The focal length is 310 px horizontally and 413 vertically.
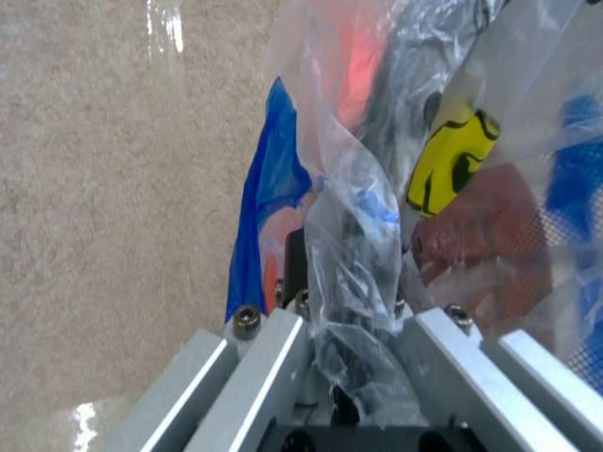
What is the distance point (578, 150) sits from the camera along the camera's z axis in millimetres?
182

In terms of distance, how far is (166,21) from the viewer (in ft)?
1.378

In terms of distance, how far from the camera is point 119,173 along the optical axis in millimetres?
361

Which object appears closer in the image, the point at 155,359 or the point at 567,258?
the point at 567,258

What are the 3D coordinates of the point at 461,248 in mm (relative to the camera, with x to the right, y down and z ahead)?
(109, 12, 206)

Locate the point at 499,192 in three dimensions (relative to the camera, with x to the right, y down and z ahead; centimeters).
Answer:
(13.1, -1.7, 20.1)

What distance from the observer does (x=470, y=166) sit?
0.480ft

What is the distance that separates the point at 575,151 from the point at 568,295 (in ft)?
0.218

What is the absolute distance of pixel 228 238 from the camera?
15.64 inches

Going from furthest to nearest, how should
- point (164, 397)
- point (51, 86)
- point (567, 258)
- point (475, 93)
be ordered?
point (51, 86) → point (567, 258) → point (475, 93) → point (164, 397)

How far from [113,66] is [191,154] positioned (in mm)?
124

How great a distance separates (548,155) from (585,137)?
1.8cm

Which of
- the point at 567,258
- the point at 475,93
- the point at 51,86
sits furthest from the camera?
the point at 51,86

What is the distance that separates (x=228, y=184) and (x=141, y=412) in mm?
358

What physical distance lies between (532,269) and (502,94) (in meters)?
0.107

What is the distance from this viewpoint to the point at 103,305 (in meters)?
0.332

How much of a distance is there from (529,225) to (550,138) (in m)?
0.042

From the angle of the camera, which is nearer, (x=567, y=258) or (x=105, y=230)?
(x=567, y=258)

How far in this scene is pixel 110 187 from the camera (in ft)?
1.164

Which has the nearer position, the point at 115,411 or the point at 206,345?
the point at 206,345

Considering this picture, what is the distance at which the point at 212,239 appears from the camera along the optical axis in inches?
15.33

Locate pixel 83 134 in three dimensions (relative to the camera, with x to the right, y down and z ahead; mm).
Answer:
(-254, -80, 355)

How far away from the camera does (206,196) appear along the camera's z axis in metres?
0.396
